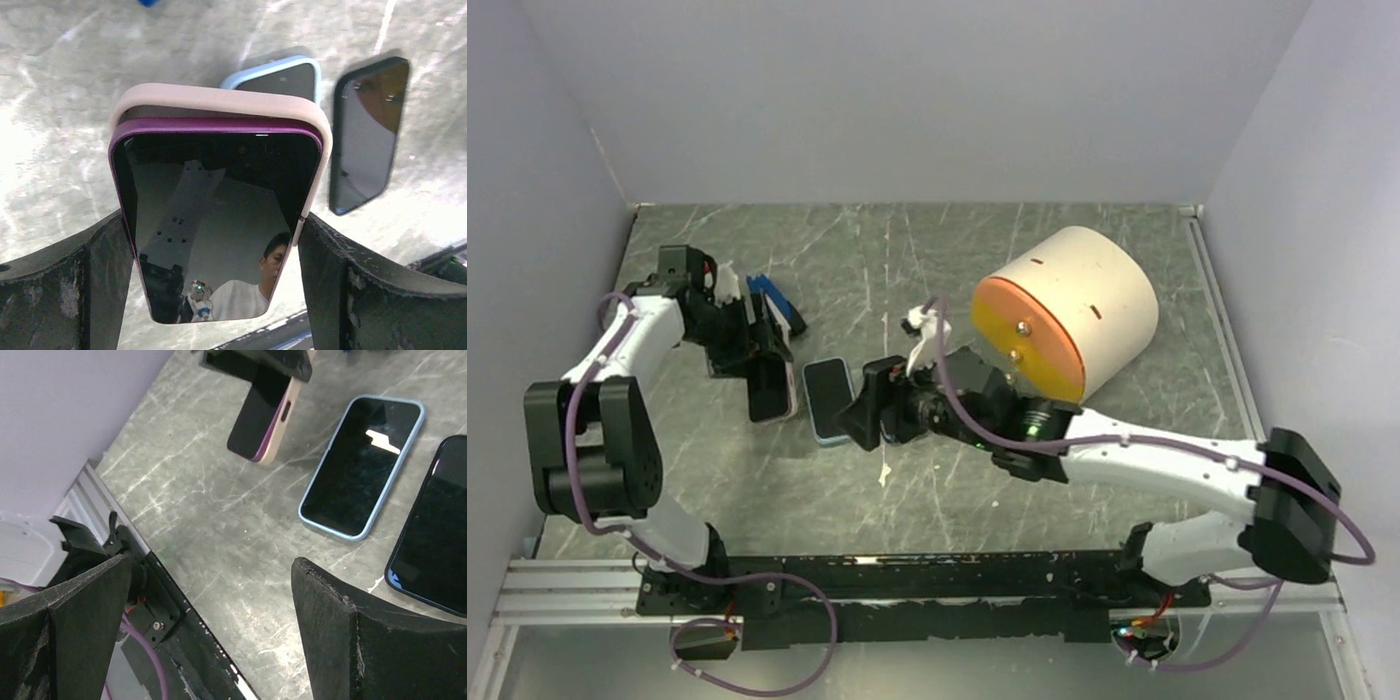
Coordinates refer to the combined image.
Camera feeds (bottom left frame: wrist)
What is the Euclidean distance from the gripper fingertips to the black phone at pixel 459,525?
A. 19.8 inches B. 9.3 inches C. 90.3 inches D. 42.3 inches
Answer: B
